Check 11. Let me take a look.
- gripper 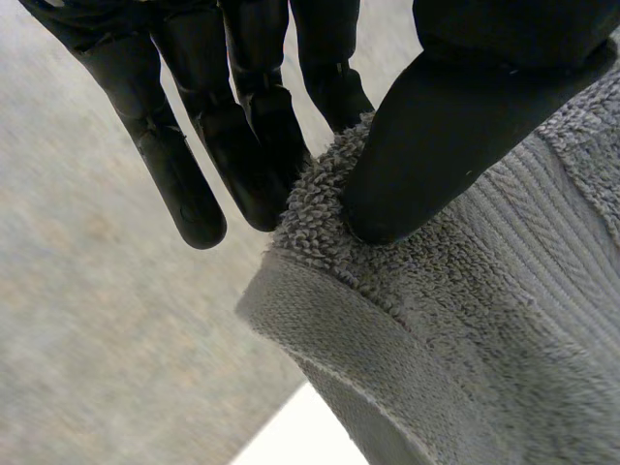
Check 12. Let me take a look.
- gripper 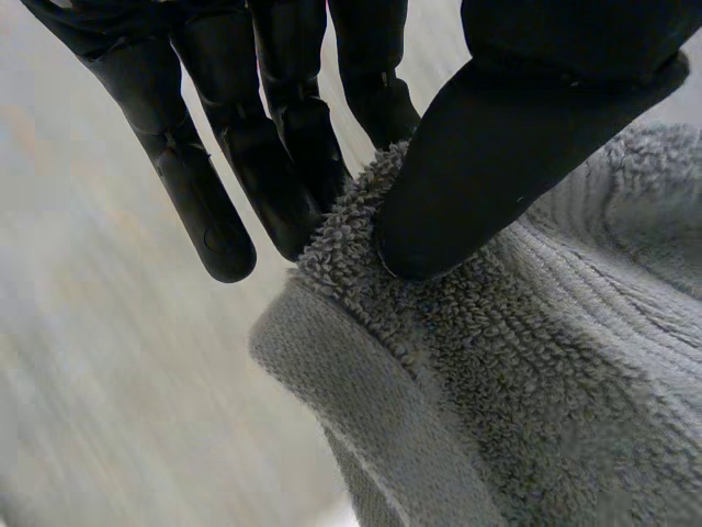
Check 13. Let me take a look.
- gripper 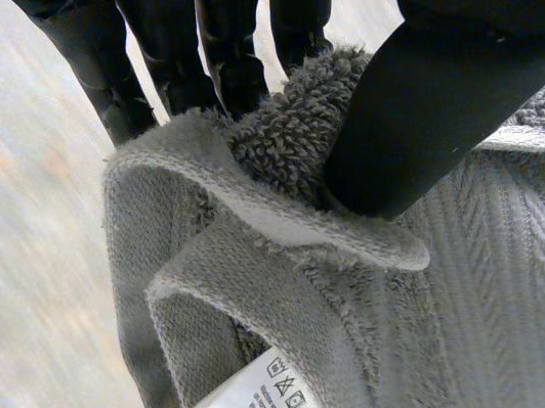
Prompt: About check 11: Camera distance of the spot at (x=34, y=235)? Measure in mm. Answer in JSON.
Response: {"answer_mm": 544}

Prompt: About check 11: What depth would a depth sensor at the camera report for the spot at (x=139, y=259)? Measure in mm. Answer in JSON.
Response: {"answer_mm": 585}

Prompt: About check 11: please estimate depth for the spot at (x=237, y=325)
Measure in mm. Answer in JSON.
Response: {"answer_mm": 623}

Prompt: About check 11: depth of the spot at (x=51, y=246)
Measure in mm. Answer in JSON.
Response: {"answer_mm": 550}

